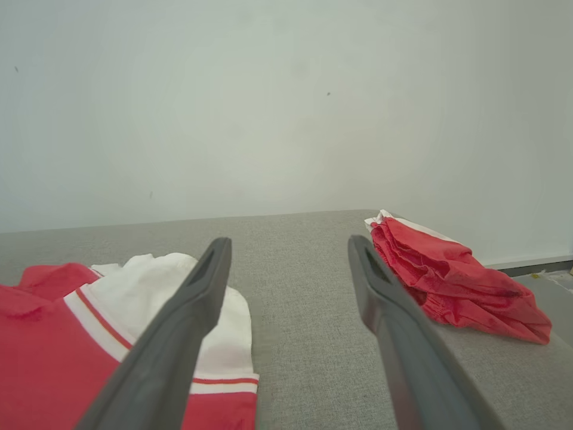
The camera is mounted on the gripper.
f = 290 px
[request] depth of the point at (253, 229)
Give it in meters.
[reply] 0.45 m.
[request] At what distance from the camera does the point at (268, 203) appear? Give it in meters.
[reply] The point at (268, 203) sits about 0.68 m away.
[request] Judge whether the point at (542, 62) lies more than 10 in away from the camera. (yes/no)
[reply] yes
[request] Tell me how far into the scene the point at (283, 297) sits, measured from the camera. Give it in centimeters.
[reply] It's 30 cm away.
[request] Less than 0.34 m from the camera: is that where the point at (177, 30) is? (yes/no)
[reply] no
